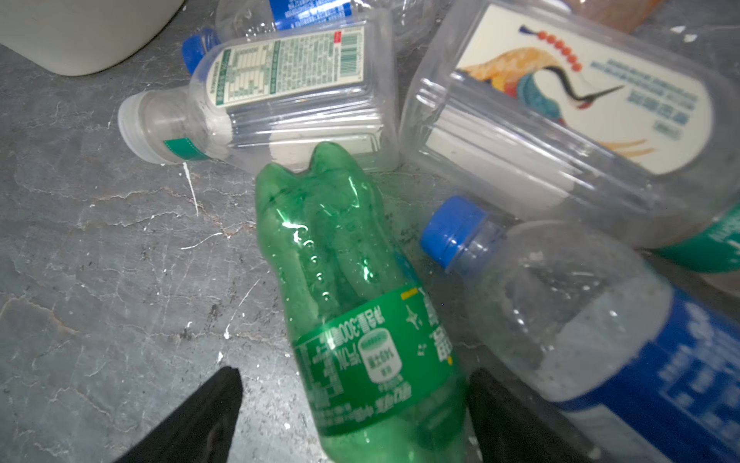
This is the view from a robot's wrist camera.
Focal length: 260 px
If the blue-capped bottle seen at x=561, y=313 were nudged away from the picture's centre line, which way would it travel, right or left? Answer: right
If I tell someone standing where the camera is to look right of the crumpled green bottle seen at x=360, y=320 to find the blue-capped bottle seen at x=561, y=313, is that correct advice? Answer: yes
